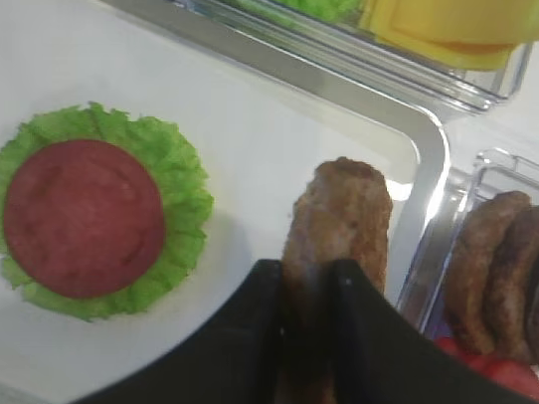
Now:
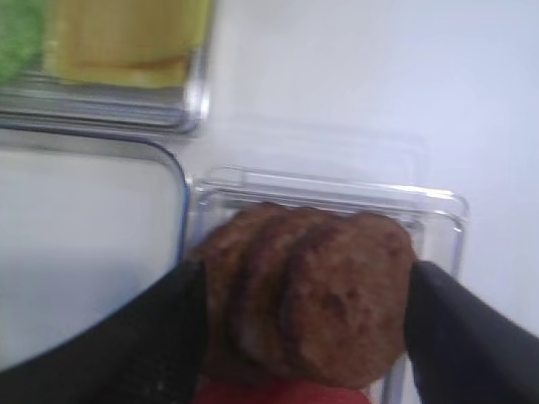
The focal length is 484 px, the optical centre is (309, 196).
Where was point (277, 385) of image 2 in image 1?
[487, 362]
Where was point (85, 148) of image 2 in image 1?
[344, 105]
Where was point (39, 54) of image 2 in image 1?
[357, 11]
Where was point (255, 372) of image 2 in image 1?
[483, 341]
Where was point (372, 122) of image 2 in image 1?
out of view
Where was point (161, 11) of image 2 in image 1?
[502, 6]
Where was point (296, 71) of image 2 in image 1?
[537, 95]
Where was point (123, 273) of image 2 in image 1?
hidden
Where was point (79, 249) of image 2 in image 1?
hidden
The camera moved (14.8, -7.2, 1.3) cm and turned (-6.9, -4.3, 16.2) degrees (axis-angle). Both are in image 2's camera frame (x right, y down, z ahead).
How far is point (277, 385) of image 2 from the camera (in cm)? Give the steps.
Match in image 1: (487, 362)
Lens distortion: small
Corrected for the turn = (487, 362) rotated by (6.9, 4.3, -16.2) degrees = (555, 243)
Disparity in x = 555 - 277 = 278 px
Pixels from centre = 555 - 309 = 246 px
Depth = (focal length * move right - pixels from centre * move ahead) / disparity = (484 * 14.8 - 246 * 1.3) / 278 = (7163.2 - 319.8) / 278 = 6843.4 / 278 = 24.6 cm
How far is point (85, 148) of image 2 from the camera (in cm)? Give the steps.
Match in image 1: (344, 105)
Lens distortion: small
Corrected for the turn = (344, 105) rotated by (6.9, 4.3, -16.2) degrees = (346, 31)
Disparity in x = 346 - 85 = 261 px
Pixels from centre = 346 - 309 = 37 px
Depth = (focal length * move right - pixels from centre * move ahead) / disparity = (484 * 14.8 - 37 * 1.3) / 261 = (7163.2 - 48.1) / 261 = 7115.1 / 261 = 27.3 cm
